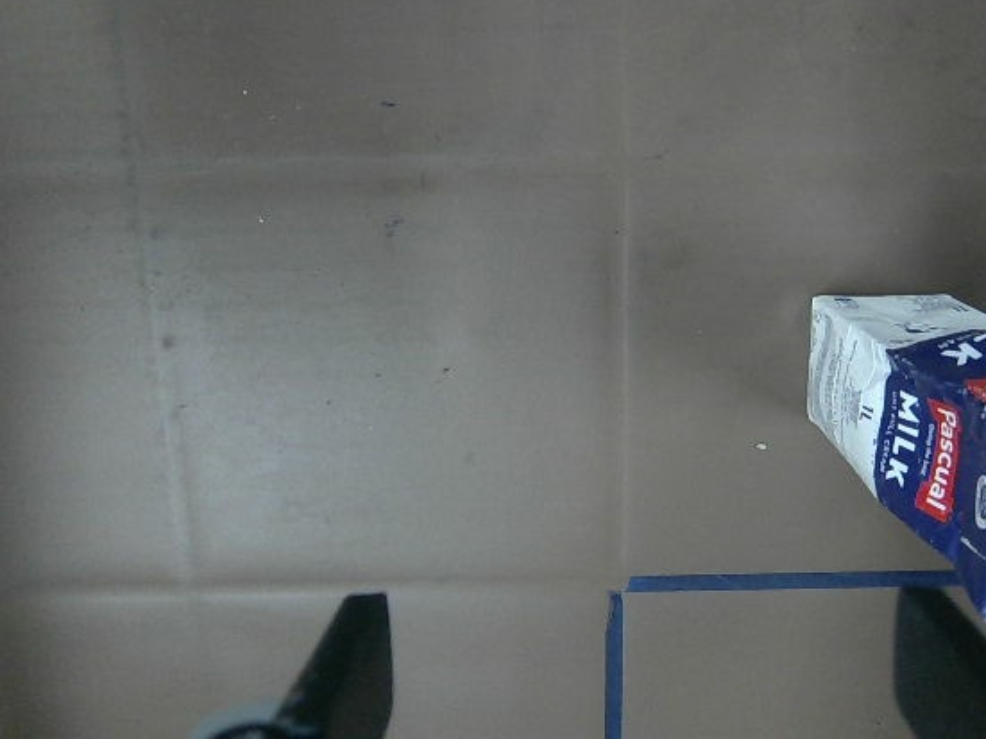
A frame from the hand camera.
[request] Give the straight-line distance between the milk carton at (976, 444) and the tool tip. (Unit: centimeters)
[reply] Around 17.6 cm, I'd say.
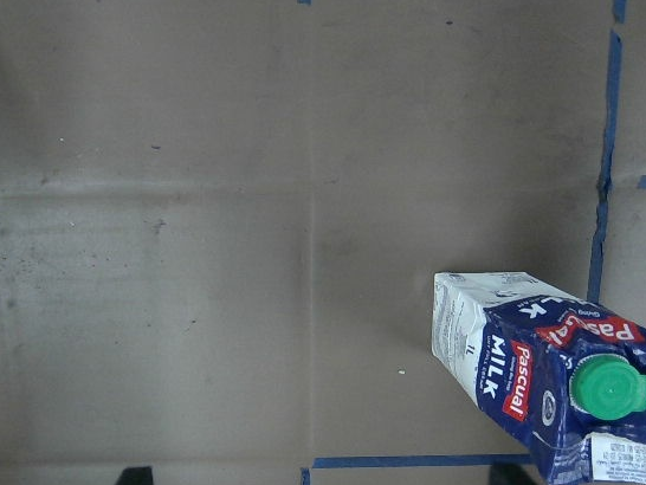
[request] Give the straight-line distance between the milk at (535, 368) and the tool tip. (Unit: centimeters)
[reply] Around 18.3 cm, I'd say.
